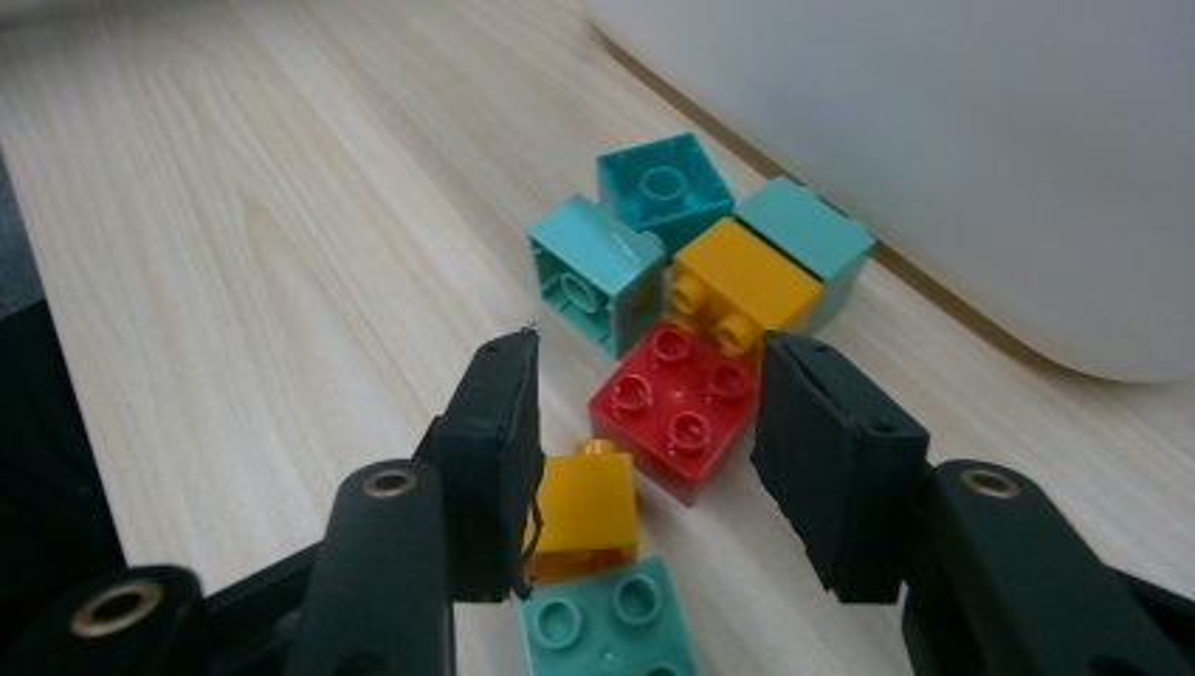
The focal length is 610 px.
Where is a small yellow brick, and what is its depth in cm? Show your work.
Location: (584, 508)
Edge pixels: (583, 443), (583, 573)
Size in pixels = 573 - 443 = 130 px
True size ≈ 2.7 cm
Depth = focal length · true size / size in pixels = 610 · 2.7 / 130 = 12.7 cm
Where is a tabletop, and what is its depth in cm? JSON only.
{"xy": [257, 229], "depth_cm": 20.8}
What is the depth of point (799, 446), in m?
0.084
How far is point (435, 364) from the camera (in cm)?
17.6
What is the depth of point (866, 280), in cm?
18.2
